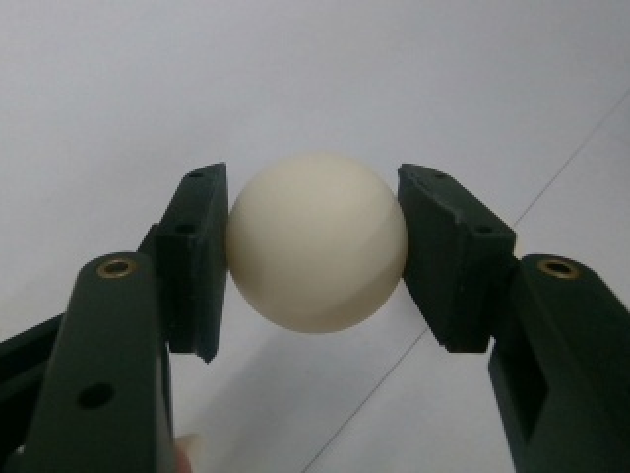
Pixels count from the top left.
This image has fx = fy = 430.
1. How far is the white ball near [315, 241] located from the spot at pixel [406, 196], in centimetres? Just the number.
3.1
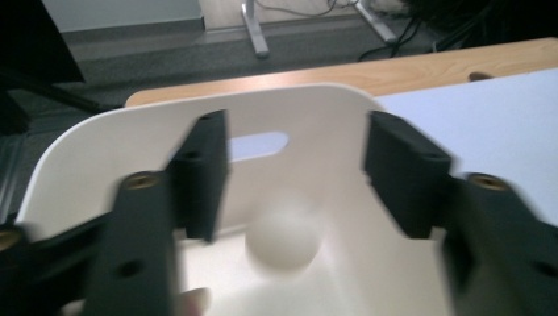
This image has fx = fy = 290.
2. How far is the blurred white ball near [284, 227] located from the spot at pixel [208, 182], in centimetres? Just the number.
18.3
